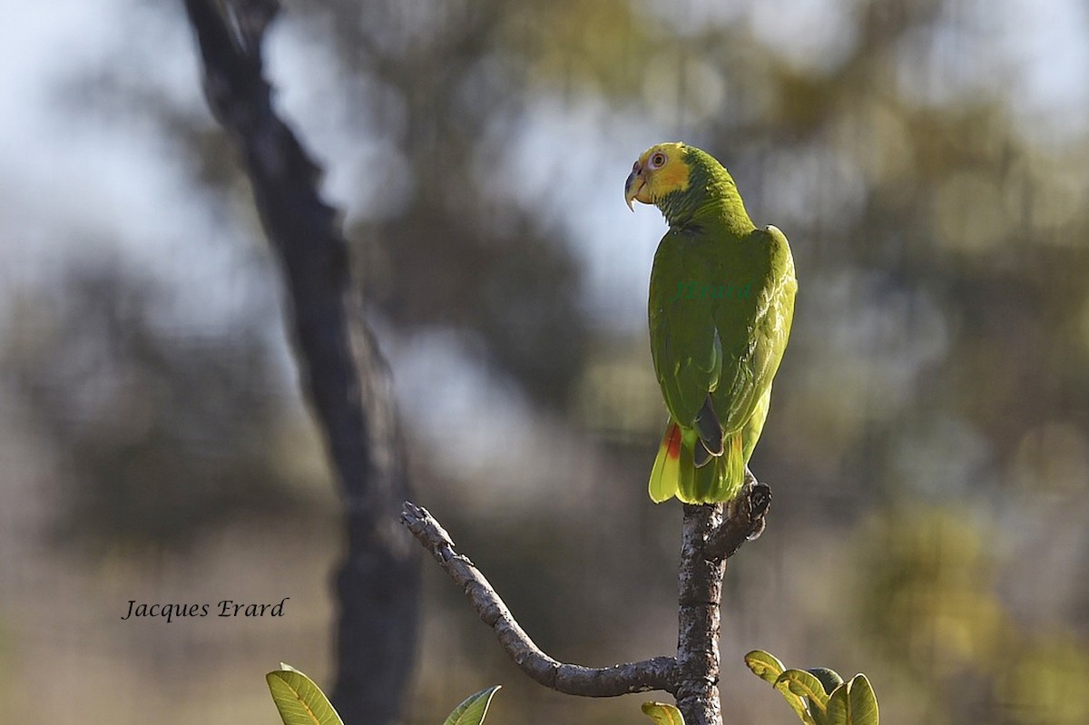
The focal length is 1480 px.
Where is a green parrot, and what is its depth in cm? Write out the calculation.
Location: (709, 322)
Opposite edges: (699, 149), (719, 499)
Span in pixels = sqrt((719 - 699)**2 + (499 - 149)**2) = 351 px
Real span ~ 25.8 cm
Distance = focal length * real span / span in pixels = 1480 * 25.8 / 351 = 108.8 cm
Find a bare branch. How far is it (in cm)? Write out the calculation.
Location: (518, 636)
Opposite edges: (401, 521), (673, 690)
Span in pixels = sqrt((673 - 401)**2 + (690 - 521)**2) = 320 px
Real span ~ 21.6 cm
Distance = focal length * real span / span in pixels = 1480 * 21.6 / 320 = 99.9 cm
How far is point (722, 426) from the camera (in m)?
1.032
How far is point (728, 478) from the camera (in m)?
0.998
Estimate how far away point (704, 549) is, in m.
0.988
